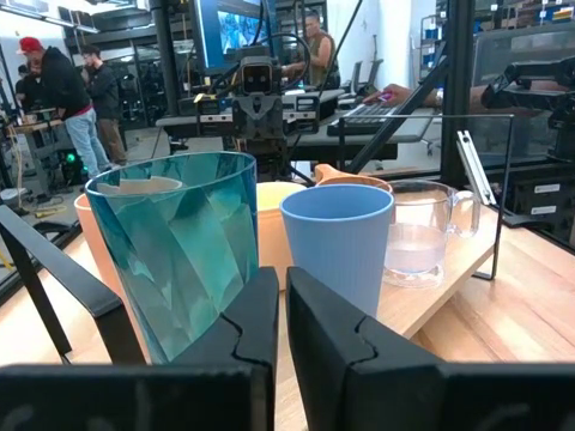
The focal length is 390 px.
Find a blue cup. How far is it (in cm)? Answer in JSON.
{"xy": [334, 253], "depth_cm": 26.0}
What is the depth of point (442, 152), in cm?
74.7
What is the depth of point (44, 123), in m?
4.068
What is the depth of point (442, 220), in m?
0.341
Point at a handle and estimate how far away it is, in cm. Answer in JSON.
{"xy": [465, 195], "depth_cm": 34.8}
